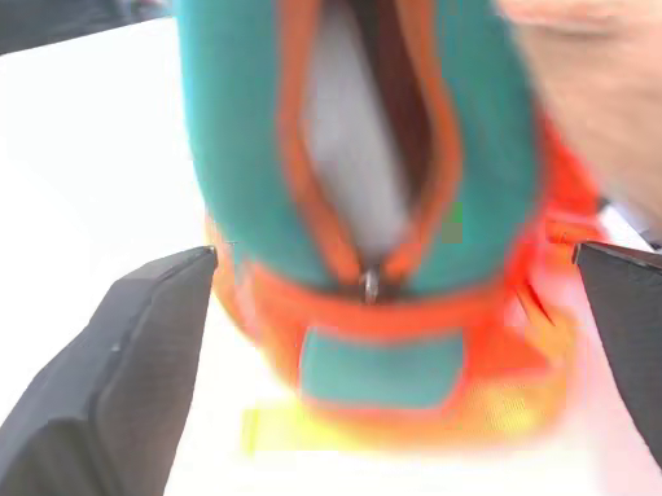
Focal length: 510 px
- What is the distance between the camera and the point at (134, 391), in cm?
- 6.6 centimeters
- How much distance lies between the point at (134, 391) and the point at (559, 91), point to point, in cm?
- 8.1 centimeters
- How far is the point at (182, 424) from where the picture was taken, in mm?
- 83 millimeters
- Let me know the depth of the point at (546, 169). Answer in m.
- 0.109 meters
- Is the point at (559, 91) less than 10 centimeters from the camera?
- yes
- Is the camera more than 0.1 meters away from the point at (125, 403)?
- no
